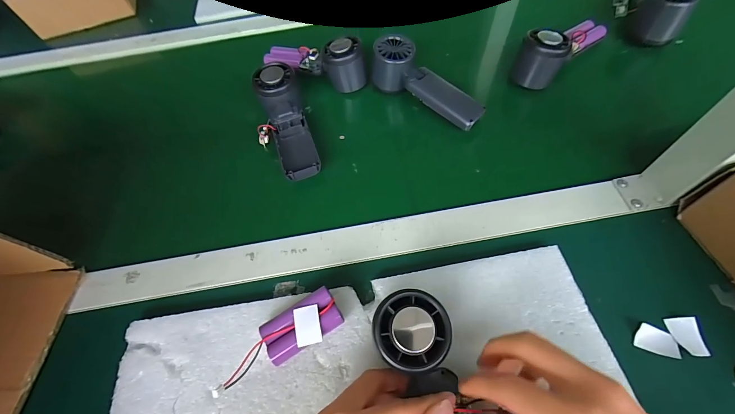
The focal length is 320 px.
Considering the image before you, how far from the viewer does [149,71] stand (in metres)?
0.574

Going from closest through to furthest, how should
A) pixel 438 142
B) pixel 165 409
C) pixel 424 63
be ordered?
pixel 165 409, pixel 438 142, pixel 424 63

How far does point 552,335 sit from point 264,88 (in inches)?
15.71

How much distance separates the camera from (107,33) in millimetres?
596

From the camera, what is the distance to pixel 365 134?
52.5 cm

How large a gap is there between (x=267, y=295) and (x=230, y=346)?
0.171 ft

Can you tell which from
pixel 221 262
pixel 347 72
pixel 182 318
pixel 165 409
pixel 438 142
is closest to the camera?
pixel 165 409

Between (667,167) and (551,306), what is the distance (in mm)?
185

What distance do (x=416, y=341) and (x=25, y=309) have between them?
1.554 ft

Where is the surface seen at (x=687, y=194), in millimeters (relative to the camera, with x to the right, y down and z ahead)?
(298, -11, 298)

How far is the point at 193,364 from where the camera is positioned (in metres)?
0.272

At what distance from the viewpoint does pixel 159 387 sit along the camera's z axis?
26.3 centimetres

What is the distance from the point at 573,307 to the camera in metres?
0.272

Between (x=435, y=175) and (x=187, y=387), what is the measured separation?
44.3 cm

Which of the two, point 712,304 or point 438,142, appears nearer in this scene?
point 712,304

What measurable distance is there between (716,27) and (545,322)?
658mm

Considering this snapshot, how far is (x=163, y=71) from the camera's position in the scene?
1.902 ft

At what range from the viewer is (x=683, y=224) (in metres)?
0.308

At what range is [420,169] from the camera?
1.832 feet

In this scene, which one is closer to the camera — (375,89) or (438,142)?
(375,89)

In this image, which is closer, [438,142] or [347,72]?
[347,72]

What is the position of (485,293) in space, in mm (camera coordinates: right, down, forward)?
(105, 77, 286)

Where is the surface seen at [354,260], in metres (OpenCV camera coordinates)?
(-0.013, 0.054, 0.325)
